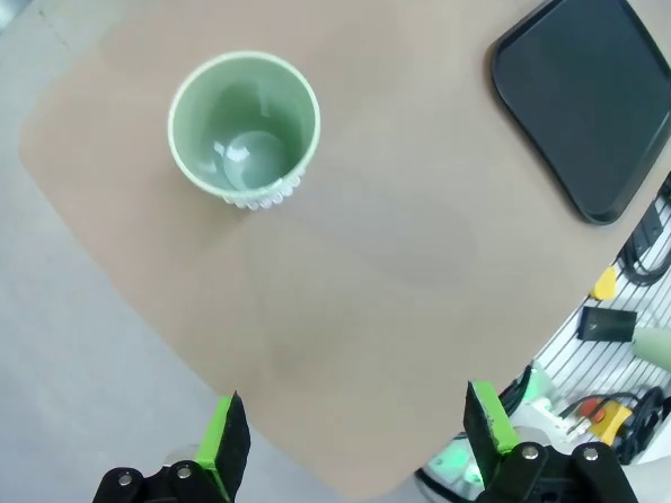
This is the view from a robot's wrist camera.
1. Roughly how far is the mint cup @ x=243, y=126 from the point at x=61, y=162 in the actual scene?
0.20 m
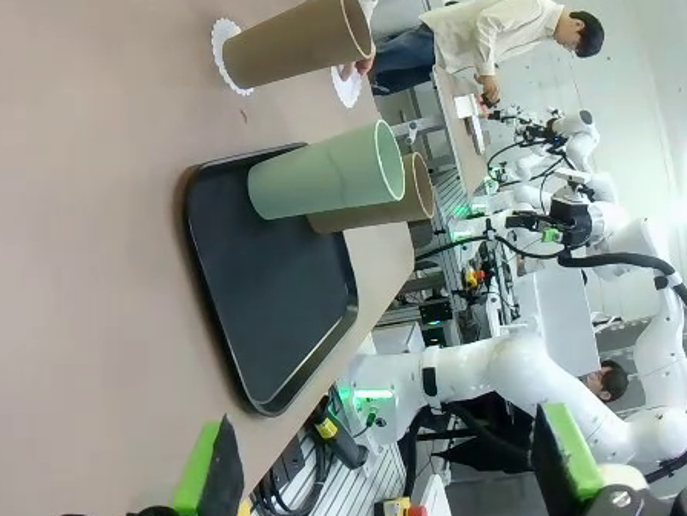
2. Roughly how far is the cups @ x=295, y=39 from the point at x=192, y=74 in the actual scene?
0.12 m
